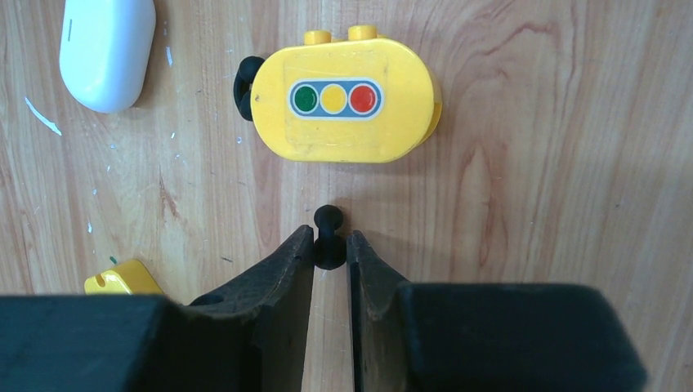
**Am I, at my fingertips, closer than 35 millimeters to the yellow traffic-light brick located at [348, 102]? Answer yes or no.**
no

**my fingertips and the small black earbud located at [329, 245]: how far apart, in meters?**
Around 0.004 meters to the small black earbud located at [329, 245].

